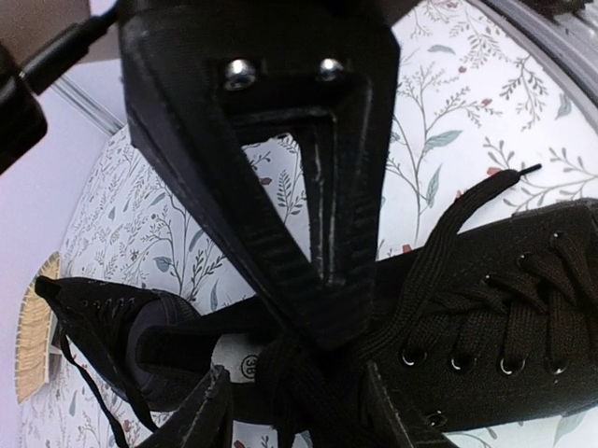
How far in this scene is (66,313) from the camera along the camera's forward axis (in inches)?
8.23

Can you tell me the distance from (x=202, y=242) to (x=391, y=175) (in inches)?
6.21

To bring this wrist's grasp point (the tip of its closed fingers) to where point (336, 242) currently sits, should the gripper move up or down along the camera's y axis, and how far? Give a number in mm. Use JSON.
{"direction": "up", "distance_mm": 46}

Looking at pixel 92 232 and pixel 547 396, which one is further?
pixel 92 232

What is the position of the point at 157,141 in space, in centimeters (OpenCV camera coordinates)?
(-2.9, -1.6, 6.0)

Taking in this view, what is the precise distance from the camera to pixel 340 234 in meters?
0.08

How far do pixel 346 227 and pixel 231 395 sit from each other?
54 mm

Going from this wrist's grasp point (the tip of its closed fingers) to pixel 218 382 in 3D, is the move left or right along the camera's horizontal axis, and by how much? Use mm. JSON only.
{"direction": "left", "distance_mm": 22}

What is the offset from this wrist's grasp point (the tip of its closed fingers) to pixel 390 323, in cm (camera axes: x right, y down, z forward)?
(3.2, -1.6, 0.9)

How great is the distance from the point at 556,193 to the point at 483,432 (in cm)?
12.5

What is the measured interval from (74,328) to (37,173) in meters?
0.43

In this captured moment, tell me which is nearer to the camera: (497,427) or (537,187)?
(497,427)

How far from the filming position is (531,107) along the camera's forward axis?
0.526 feet

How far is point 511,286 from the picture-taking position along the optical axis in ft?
0.28

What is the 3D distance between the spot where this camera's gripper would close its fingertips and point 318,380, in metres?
0.008

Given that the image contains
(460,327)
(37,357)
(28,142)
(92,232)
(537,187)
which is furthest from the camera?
(92,232)

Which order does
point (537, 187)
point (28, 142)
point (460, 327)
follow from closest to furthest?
point (28, 142), point (460, 327), point (537, 187)

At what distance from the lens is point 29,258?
16.49 inches

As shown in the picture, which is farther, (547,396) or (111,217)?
(111,217)

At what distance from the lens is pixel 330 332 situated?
7.3 centimetres

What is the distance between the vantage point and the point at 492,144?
0.17 metres

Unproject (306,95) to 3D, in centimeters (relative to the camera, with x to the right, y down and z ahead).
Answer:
(0.2, -2.8, 6.8)

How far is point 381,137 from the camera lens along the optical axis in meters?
0.07

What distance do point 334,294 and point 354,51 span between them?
56 millimetres

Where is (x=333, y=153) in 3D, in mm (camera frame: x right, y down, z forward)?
(9, -16, 78)

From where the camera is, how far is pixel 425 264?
0.11m

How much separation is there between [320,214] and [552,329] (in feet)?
0.26
